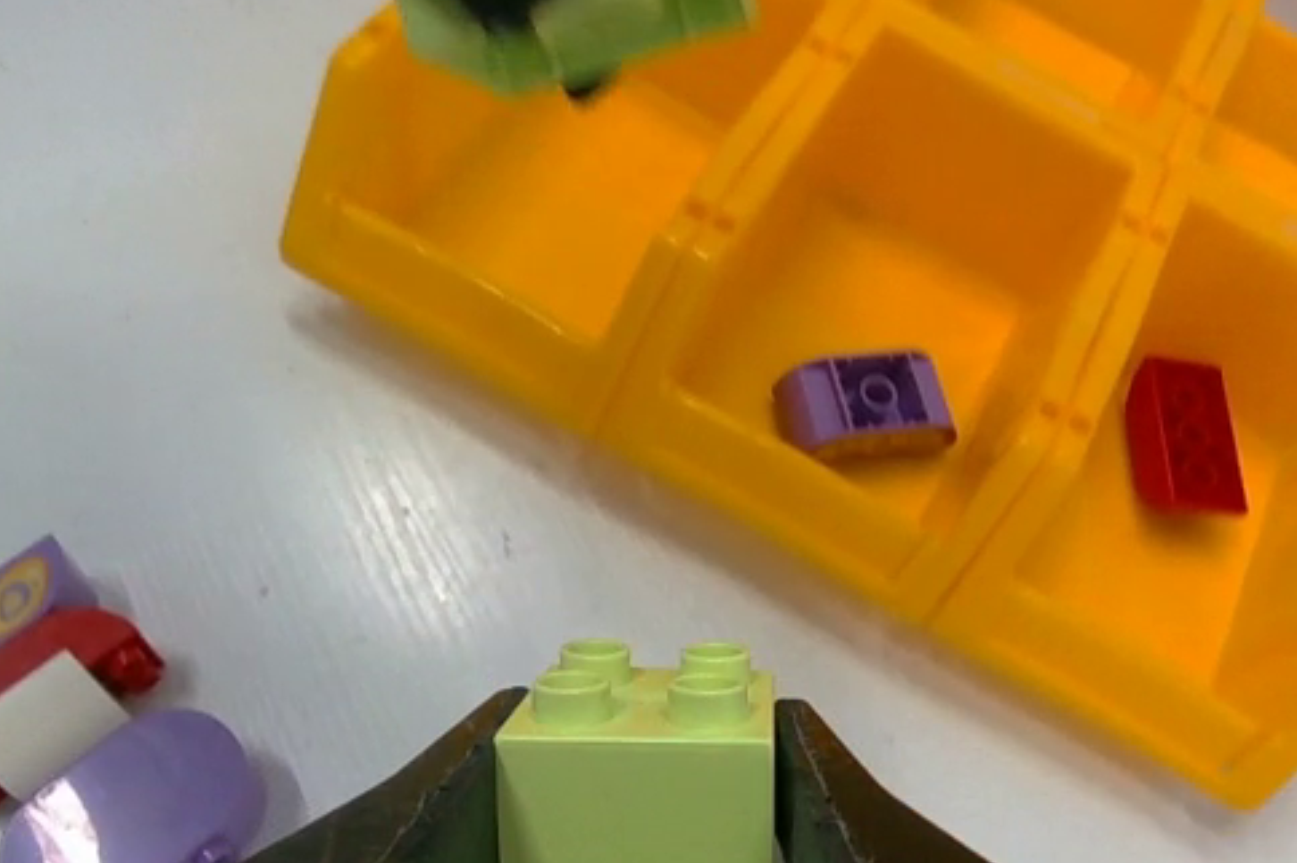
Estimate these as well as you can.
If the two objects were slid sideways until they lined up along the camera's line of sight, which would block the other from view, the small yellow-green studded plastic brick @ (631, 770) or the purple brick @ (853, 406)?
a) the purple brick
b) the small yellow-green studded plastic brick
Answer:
b)
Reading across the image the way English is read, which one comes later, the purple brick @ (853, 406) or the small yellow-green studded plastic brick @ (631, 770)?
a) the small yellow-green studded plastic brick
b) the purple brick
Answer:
b)
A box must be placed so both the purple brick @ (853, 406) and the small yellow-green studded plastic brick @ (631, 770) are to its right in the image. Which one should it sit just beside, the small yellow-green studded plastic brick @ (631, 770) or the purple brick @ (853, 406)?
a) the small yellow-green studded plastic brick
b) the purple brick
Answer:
a)
